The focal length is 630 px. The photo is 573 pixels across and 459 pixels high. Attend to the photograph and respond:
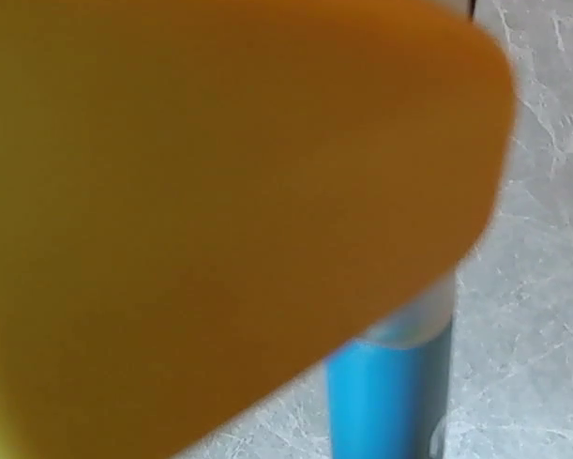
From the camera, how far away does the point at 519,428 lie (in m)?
0.18

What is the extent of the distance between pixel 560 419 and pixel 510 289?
45 mm

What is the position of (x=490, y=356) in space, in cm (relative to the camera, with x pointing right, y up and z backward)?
(6.6, -4.2, -19.5)

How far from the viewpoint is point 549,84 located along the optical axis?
19.4cm

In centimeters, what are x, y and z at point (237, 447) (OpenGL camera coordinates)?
(-2.3, -9.3, -26.0)

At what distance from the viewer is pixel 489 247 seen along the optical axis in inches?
7.89

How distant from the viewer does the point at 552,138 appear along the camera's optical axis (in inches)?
7.51

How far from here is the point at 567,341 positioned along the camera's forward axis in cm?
17.9

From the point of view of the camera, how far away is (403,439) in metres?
0.07

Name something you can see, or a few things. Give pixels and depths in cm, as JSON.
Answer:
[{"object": "blue pen", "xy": [388, 430], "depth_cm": 6.6}]

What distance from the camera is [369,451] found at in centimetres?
6.8

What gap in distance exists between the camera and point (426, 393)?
0.07 metres
